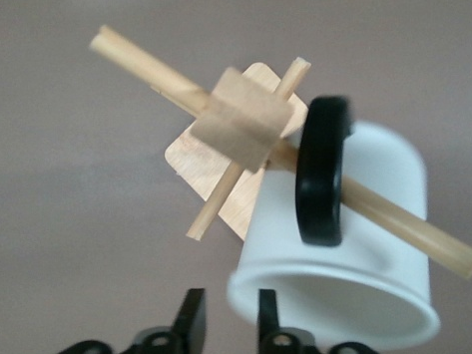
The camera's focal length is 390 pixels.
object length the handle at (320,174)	57 millimetres.
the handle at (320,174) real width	15 millimetres.
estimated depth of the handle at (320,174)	131 millimetres.
